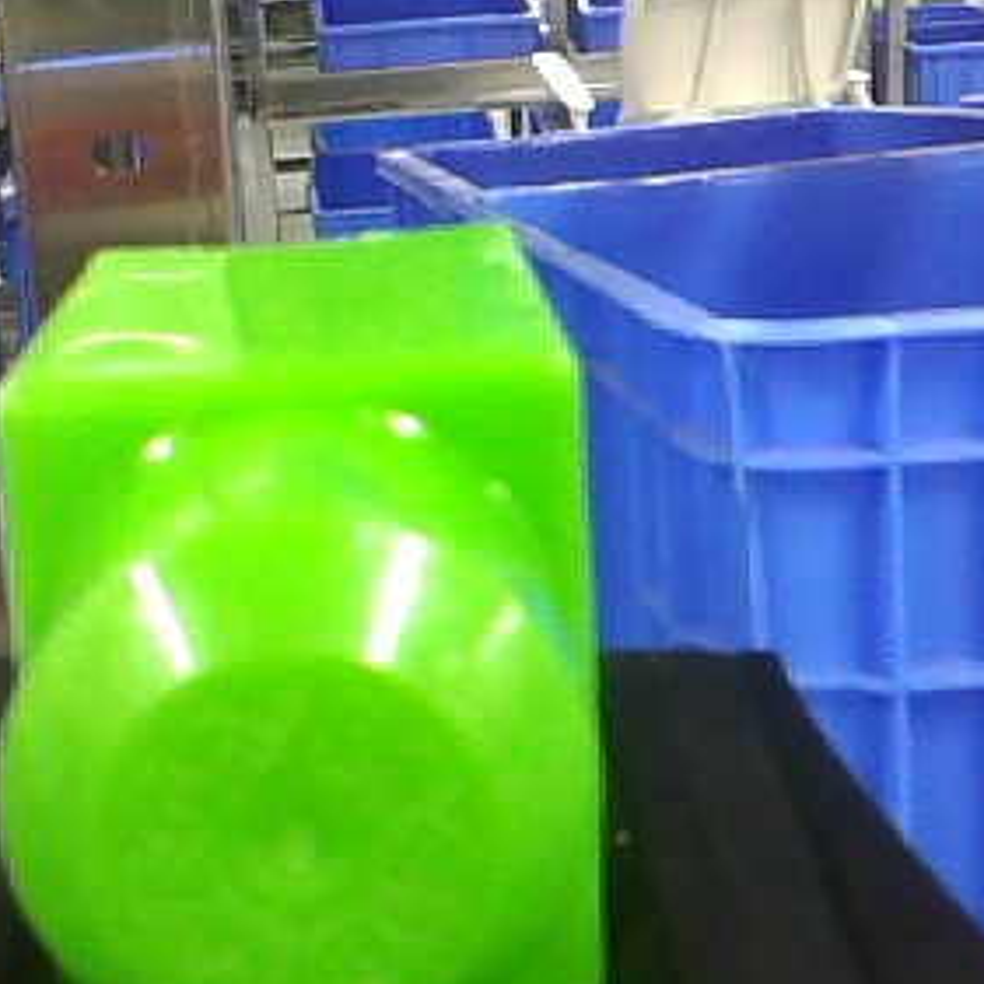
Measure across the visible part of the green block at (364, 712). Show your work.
Physical size ≈ 2.9 cm
Opposite edges: (13, 719), (595, 709)
Size in pixels = √((595 - 13)² + (719 - 709)²) = 582 px
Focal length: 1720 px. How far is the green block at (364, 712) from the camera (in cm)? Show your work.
Distance from the camera = focal length · physical size / size in pixels = 1720 · 2.9 / 582 = 8.6 cm
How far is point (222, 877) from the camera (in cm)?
8.2
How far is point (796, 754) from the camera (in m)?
0.10
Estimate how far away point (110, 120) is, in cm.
36.4
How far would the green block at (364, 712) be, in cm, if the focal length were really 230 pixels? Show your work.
Distance from the camera = focal length · physical size / size in pixels = 230 · 2.9 / 582 = 1.1 cm
